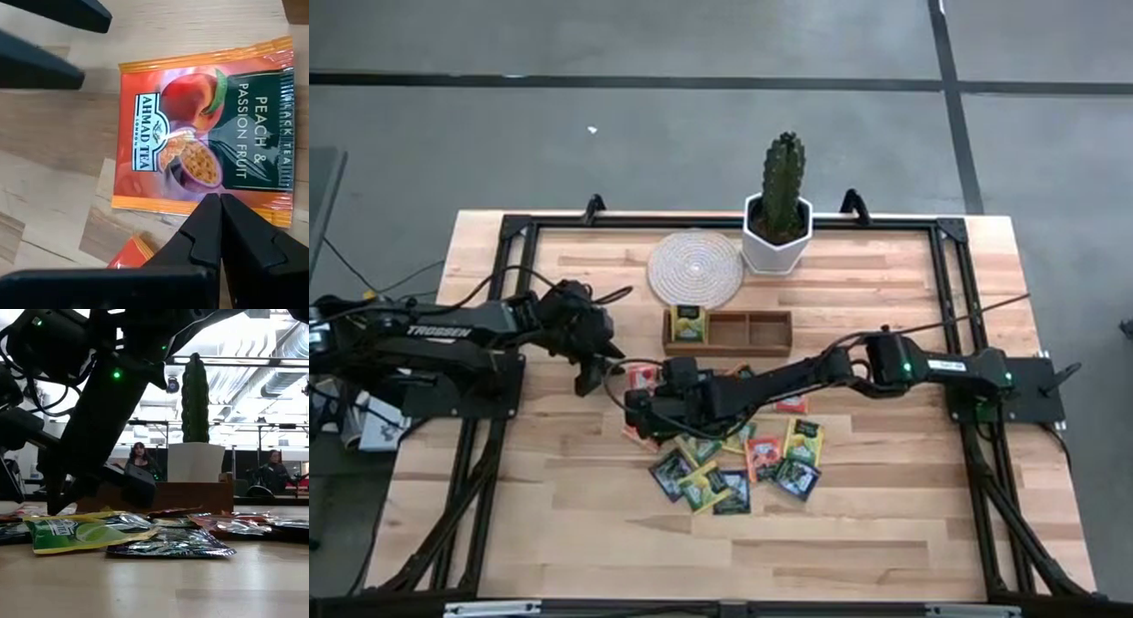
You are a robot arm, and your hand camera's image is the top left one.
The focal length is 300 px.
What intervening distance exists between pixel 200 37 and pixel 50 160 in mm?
91

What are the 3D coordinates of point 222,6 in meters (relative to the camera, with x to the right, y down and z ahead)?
(0.027, -0.060, 0.116)

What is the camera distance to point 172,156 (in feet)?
0.37

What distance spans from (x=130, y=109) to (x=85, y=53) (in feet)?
0.15

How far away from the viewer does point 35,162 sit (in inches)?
6.11

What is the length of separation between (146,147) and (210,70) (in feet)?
0.13

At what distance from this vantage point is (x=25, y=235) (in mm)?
150

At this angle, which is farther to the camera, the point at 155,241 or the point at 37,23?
the point at 37,23

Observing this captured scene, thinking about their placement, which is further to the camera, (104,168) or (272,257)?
(104,168)

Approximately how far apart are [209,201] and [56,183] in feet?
0.27

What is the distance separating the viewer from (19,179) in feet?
0.52

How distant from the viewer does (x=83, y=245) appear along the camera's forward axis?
0.429 ft

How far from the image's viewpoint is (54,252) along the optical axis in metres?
0.14

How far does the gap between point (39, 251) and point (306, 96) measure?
0.430 feet

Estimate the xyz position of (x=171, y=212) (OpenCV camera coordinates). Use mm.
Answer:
(7, 22, 111)

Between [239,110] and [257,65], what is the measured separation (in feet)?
0.06

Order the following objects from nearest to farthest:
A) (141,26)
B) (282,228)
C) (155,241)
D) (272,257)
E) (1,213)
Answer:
1. (272,257)
2. (282,228)
3. (155,241)
4. (141,26)
5. (1,213)

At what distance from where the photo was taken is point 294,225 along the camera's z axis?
8.9cm

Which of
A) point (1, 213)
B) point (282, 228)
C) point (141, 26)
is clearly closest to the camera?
point (282, 228)

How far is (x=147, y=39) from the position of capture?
0.434 feet

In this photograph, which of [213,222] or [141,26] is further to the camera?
[141,26]

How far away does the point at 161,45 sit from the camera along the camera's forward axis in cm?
12.8

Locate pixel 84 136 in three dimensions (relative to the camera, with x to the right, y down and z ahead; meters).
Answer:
(-0.031, -0.008, 0.141)
